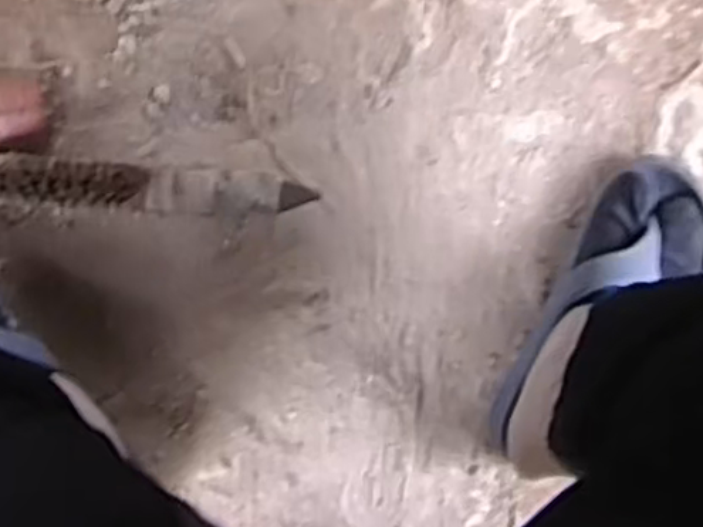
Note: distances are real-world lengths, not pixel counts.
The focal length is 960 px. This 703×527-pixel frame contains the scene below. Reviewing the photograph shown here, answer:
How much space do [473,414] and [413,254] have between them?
5.22 inches

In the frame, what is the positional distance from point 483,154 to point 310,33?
0.160m

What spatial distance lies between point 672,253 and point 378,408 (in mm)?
245

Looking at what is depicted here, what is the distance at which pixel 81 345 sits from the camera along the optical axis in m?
0.688

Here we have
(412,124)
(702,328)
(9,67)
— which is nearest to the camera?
(702,328)

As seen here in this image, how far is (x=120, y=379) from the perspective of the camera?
2.288ft

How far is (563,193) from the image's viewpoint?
74.0 cm

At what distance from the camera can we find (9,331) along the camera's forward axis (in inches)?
24.78

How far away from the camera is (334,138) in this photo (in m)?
0.711

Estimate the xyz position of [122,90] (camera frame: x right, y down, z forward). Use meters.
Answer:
(-0.163, -0.124, 0.672)

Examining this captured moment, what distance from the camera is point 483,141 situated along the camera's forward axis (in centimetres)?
72.9

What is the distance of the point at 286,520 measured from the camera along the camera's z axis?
727 mm

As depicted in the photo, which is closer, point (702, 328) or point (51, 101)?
point (702, 328)

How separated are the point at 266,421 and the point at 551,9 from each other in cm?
37.6

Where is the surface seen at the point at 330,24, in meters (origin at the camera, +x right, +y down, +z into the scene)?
(-0.016, -0.174, 0.692)

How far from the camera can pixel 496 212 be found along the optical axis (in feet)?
2.413

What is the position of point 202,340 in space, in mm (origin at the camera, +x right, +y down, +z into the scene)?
(-110, 57, 702)

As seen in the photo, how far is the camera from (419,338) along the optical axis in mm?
748

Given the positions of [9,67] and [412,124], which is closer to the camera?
[9,67]

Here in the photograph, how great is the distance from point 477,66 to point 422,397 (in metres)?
0.256

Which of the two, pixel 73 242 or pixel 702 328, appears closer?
pixel 702 328

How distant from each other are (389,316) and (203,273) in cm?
14.9

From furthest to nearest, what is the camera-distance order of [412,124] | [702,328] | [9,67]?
[412,124]
[9,67]
[702,328]
